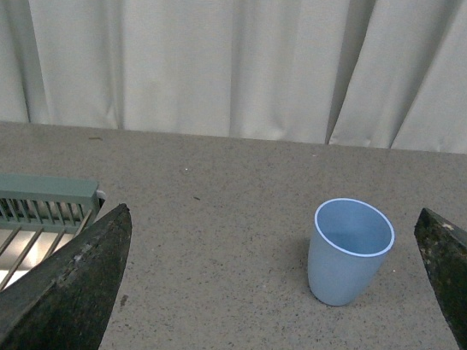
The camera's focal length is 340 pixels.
jaw tip to the blue cup at (352, 239) distance (millimeters):
316
